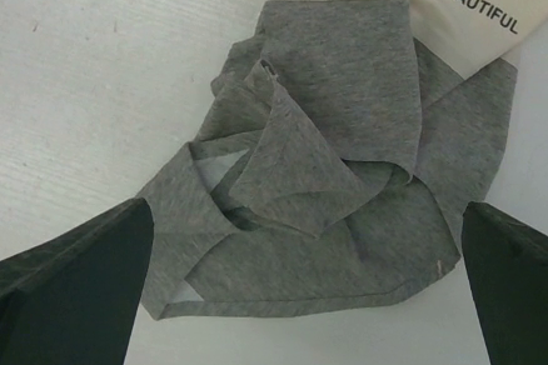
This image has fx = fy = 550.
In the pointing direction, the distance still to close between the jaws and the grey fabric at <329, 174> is 6.1 centimeters.
